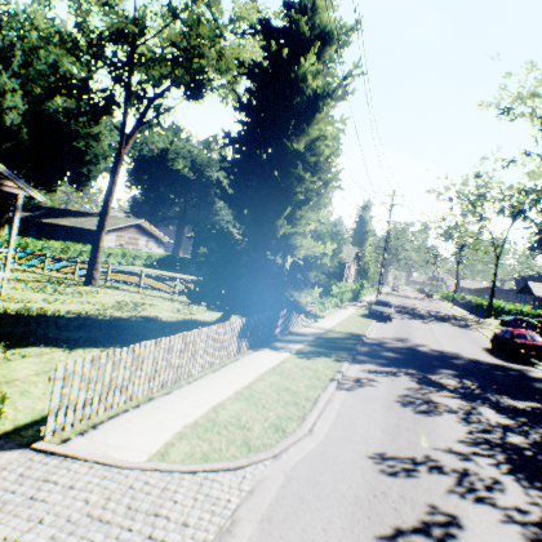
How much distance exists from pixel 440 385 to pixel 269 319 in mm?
7030

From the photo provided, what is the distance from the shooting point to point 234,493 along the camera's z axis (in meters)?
6.16

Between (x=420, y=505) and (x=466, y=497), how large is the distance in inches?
41.6

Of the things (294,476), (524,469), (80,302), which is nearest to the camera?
(294,476)

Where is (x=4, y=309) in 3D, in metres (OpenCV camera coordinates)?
(-9.87, 1.39, 16.71)

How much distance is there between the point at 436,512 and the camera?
245 inches

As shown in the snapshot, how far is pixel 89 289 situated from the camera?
83.2 feet

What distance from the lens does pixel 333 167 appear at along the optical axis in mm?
17855

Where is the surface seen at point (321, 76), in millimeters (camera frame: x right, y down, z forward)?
(2170, -8039, 16628)

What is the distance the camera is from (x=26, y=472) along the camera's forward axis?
6.15 metres

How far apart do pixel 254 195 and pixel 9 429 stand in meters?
11.8

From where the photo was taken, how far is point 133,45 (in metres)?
23.8

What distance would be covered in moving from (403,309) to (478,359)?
94.9 feet

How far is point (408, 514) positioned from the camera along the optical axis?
20.1ft

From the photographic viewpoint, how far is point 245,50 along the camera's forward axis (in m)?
24.0

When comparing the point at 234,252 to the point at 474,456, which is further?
the point at 234,252

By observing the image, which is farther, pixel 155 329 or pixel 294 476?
pixel 155 329

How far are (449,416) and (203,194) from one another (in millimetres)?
61439

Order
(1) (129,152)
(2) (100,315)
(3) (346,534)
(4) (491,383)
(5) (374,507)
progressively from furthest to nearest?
1. (1) (129,152)
2. (2) (100,315)
3. (4) (491,383)
4. (5) (374,507)
5. (3) (346,534)

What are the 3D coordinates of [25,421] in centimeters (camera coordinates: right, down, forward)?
(-419, 258, 774)

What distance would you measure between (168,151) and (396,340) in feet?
171

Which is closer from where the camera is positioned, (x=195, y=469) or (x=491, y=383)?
(x=195, y=469)

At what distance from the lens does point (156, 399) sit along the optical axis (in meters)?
9.23
